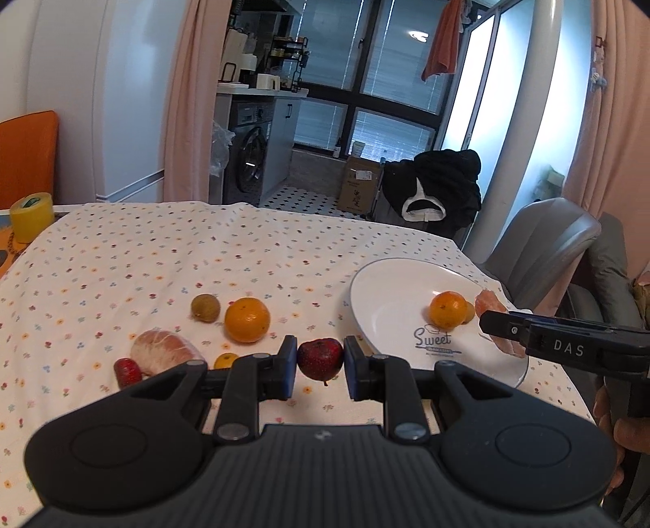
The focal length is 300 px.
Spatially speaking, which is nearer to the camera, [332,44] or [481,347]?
[481,347]

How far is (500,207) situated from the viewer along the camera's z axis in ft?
3.72

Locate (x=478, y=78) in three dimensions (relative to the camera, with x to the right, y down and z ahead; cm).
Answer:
(103.3, -128.3, 150.5)

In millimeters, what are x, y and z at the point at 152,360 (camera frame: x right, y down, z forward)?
(-133, 69, 202)

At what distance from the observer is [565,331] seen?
0.13m

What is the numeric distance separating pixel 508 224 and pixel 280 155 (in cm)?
187.6

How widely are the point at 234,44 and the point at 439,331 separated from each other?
5.518 ft

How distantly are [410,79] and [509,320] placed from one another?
2.74 m

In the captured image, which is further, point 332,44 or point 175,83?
point 332,44

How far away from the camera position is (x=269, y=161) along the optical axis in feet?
7.15

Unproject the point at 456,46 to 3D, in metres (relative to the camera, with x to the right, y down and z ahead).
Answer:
(0.885, -1.490, 1.430)

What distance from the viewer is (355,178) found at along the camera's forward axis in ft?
7.86

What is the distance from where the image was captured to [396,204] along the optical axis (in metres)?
1.19

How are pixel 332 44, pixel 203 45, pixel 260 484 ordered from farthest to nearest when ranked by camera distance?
pixel 332 44
pixel 203 45
pixel 260 484

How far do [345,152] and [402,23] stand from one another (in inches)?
54.97

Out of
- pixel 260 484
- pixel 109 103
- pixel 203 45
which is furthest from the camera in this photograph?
pixel 203 45

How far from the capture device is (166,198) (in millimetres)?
1081

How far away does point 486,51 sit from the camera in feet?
4.43

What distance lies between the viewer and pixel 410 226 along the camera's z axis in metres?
1.24

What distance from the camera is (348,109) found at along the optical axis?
8.094ft

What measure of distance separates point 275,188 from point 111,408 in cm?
264.7

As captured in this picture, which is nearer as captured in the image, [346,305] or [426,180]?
[346,305]

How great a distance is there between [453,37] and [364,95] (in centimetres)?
107.3
